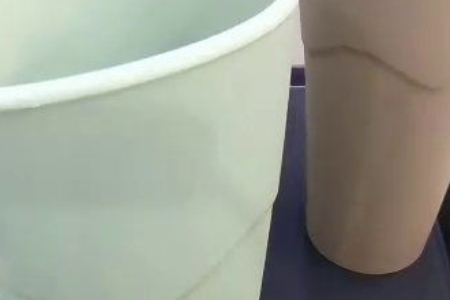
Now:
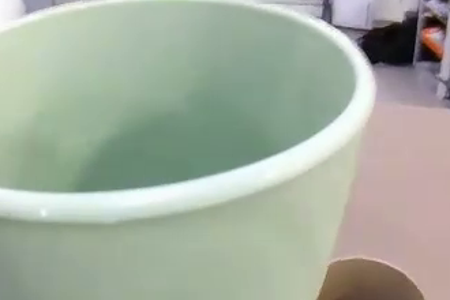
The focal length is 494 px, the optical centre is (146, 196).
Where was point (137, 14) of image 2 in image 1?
moved
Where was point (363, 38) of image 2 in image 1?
out of view
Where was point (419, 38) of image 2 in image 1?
out of view
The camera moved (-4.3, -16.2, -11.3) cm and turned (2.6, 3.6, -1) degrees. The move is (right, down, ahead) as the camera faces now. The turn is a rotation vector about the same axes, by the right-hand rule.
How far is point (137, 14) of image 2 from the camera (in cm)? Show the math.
Match in image 1: it moved, so can't triangulate
Estimated depth ≈ 11.0 cm
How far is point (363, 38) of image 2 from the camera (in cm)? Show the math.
Match in image 1: out of view, so can't triangulate
Estimated depth ≈ 314.3 cm
